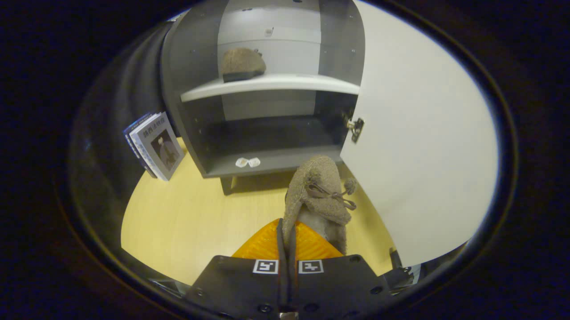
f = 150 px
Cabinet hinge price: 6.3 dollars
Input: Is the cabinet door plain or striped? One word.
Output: Plain
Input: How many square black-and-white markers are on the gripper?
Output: There are two square markers on the gripper.
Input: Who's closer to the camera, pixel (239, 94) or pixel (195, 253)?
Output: pixel (195, 253)
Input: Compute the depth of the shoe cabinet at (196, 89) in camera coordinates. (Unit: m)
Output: approx. 0.182 metres
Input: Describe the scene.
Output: A small dark grey cabinet with its white door open stands on a light wood surface. A brownish item sits on its shelf, a small white item lies below, and books stand to the left. In front, a gripper with orange parts is at a grey-brown fabric item.
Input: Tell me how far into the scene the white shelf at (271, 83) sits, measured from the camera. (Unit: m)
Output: approx. 0.187 metres
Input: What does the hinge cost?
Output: The hinge costs 6.3 dollars.
